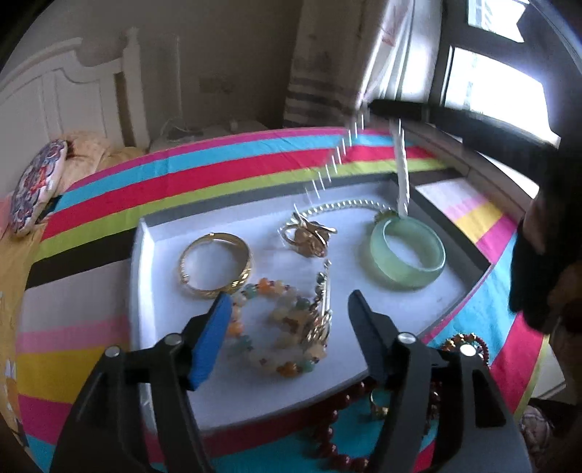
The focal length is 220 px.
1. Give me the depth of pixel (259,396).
Roughly 10.9 centimeters.
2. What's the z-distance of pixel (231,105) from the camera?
Roughly 88.9 centimeters.
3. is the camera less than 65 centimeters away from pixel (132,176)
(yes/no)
Yes.
